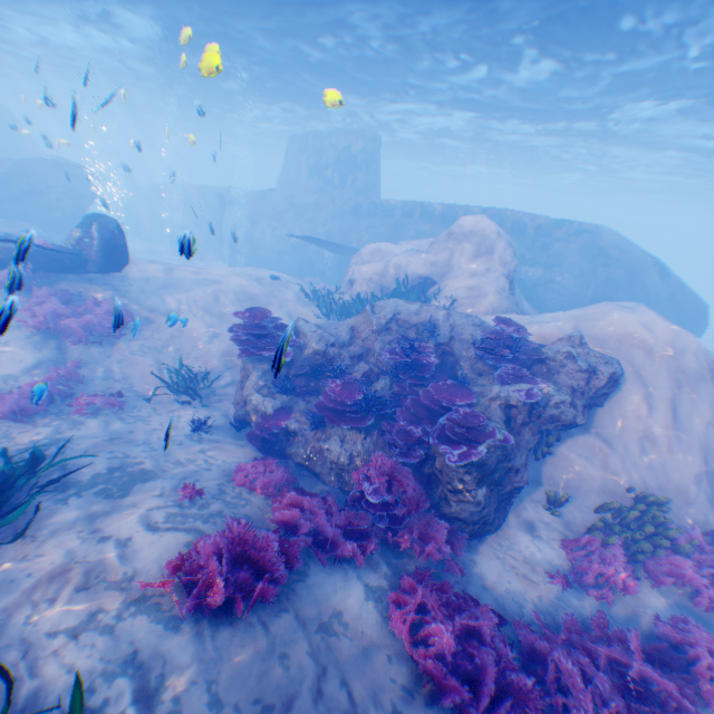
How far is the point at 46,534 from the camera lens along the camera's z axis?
4.83 metres

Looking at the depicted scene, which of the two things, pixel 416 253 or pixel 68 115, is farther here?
pixel 68 115

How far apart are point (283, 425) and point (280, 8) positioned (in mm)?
17137

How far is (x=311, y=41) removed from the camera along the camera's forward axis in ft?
56.3

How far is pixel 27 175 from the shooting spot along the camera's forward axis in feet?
68.5

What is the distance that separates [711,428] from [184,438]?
12.1 meters

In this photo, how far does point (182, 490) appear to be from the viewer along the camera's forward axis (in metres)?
5.91

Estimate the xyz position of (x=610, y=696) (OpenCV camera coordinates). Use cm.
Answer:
(320, 428, 450)

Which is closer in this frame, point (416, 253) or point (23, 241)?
point (23, 241)

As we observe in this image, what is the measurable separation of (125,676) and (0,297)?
12219 mm

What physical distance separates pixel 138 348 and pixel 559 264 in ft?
62.9

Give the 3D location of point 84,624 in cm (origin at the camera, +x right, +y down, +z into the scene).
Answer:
(-285, 279, 372)

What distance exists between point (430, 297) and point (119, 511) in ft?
38.5

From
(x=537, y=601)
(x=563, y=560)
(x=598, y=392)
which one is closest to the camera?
(x=537, y=601)

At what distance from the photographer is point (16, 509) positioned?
4648mm

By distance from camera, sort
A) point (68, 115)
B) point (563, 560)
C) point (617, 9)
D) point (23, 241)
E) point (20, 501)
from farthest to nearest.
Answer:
point (68, 115), point (617, 9), point (563, 560), point (20, 501), point (23, 241)

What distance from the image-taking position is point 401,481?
623 cm

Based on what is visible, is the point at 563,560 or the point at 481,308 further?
the point at 481,308

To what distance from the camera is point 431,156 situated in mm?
42250

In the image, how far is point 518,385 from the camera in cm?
745

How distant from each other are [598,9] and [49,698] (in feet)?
65.8

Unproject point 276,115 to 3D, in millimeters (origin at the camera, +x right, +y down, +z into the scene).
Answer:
(-7469, -22305, 32969)

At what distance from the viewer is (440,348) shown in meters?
9.61
